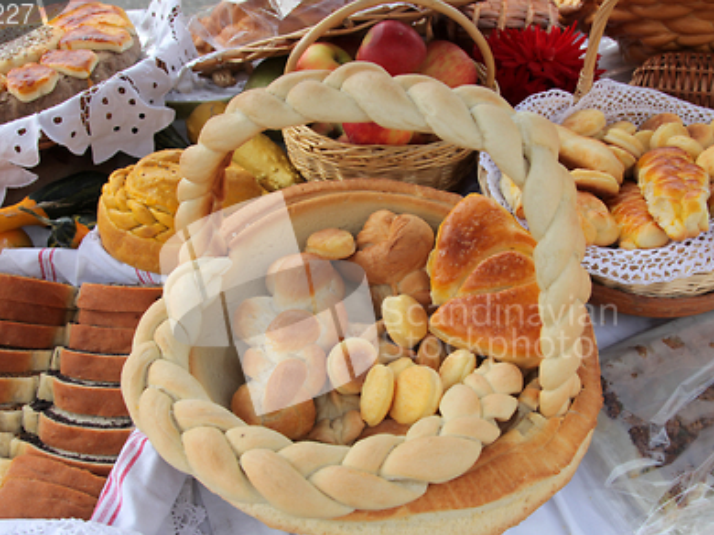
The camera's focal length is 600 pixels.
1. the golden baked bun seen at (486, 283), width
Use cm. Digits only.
8.4
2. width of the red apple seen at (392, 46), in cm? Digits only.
7.3
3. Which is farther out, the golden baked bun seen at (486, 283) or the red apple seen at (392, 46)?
red apple
